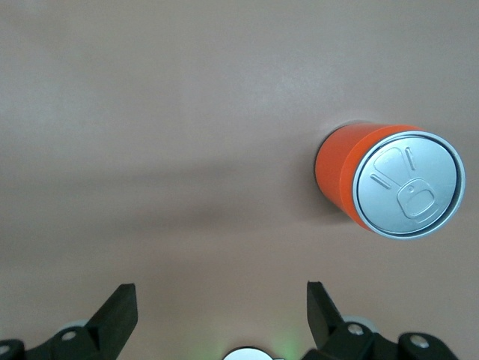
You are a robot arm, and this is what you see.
How about the grey pull-tab lid, does it exceed 100 mm across?
Options: No | Yes
Yes
Camera distance of the grey pull-tab lid?
Options: 198 mm | 1938 mm | 423 mm | 906 mm
423 mm
